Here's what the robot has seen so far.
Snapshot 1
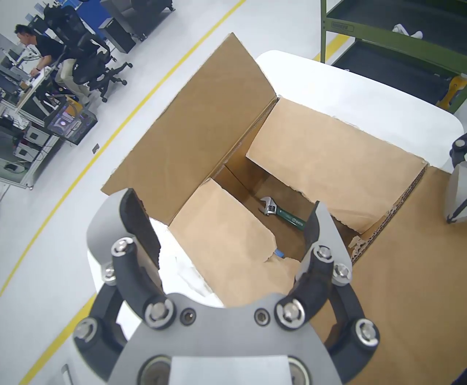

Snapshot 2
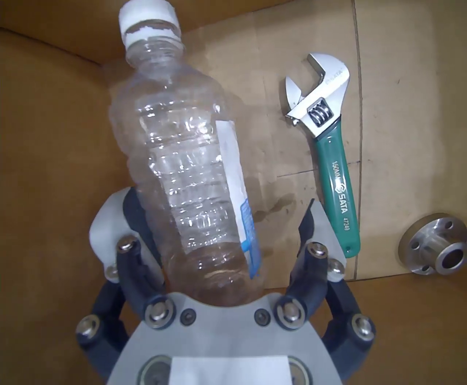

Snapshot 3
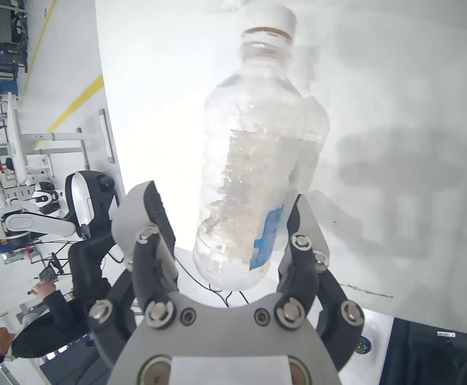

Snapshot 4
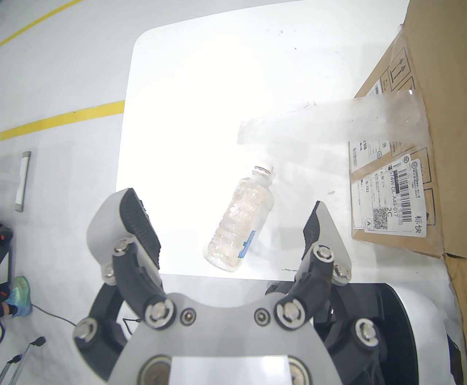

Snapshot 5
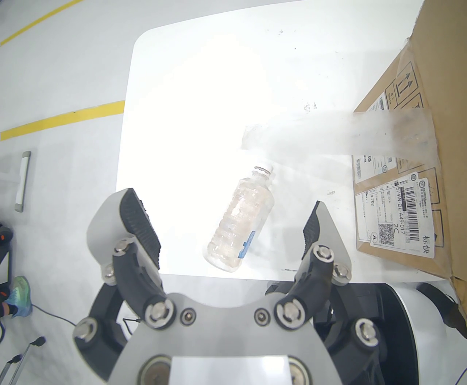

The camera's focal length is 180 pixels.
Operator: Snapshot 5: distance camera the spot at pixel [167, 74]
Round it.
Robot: 40 centimeters
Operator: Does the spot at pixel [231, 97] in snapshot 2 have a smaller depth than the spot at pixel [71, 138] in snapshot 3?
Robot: yes
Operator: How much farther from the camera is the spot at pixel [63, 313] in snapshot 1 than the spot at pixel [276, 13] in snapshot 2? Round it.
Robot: 133 centimeters
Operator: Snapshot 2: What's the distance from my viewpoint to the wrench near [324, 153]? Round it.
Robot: 12 centimeters
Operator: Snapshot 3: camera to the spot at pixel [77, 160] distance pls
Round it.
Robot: 216 centimeters
